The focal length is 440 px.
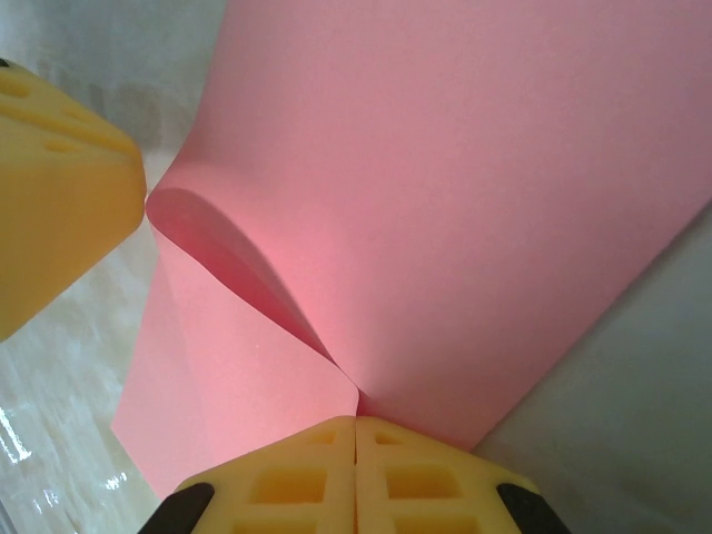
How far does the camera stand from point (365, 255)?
83mm

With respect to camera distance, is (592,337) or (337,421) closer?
(592,337)

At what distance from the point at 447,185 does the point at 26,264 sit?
70 millimetres

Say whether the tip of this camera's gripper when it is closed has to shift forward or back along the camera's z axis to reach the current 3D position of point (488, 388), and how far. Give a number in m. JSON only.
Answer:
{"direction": "back", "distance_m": 0.020}

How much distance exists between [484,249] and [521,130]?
19 millimetres

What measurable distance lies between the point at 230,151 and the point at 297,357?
0.049m

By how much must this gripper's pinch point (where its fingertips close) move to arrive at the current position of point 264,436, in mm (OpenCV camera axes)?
(-24, 6, 17)

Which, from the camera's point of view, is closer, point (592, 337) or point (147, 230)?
point (592, 337)

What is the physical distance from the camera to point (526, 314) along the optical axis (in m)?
0.068

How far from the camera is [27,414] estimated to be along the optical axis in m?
0.216

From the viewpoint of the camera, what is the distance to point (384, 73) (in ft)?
0.245

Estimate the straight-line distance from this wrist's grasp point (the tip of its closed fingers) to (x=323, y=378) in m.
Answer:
0.015

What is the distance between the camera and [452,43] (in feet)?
0.221

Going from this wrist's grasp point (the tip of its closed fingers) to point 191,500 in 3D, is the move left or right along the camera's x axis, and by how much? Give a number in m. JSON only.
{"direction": "left", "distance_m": 0.023}

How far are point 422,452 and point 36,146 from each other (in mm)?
82

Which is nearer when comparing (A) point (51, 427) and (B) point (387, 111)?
(B) point (387, 111)

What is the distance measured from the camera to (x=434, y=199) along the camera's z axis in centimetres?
7.3

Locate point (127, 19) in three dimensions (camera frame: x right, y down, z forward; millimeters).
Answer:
(-60, -66, 113)

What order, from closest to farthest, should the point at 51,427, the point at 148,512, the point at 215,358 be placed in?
the point at 215,358, the point at 148,512, the point at 51,427

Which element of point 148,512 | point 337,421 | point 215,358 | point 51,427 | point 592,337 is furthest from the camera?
point 51,427

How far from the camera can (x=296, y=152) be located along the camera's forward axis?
0.088m

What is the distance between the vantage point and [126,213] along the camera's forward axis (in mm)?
86

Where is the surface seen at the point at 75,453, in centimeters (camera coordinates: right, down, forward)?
(-12.2, 7.9, 18.8)

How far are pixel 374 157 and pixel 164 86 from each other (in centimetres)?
6.6

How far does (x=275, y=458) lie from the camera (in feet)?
0.233

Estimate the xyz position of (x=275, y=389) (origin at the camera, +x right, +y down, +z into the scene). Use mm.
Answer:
(-19, 28, 104)

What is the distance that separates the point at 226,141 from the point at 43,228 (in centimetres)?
4.2
